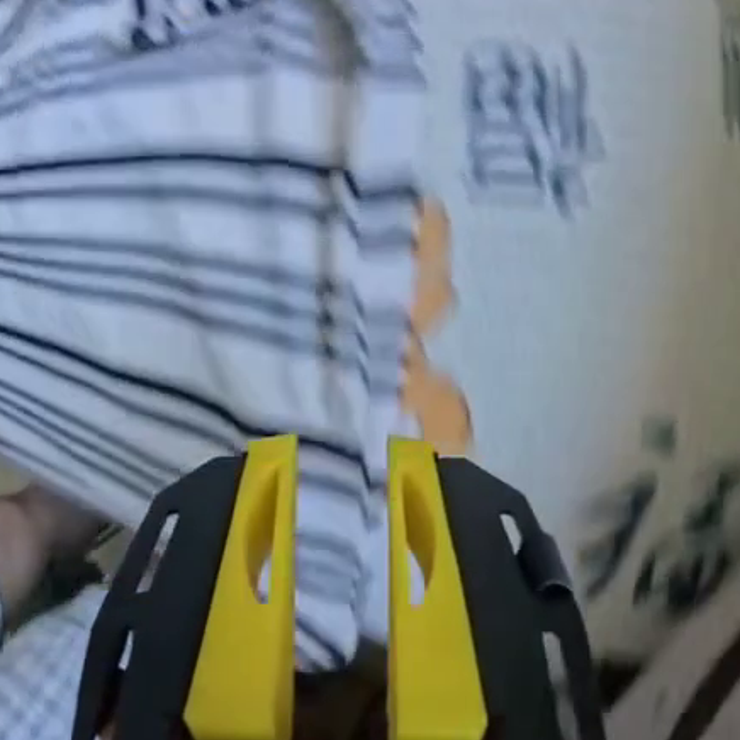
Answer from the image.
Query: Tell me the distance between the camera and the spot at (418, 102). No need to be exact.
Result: 211 mm
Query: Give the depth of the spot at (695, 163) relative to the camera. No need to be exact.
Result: 177 mm
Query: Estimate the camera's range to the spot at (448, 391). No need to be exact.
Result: 263 mm
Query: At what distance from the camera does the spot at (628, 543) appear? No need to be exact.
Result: 247 mm
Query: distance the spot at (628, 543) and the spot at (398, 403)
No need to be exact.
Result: 163 mm
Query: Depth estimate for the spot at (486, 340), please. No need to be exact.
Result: 247 mm
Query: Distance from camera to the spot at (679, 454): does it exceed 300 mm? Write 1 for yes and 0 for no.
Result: 0
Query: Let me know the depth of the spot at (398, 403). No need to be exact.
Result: 273 mm
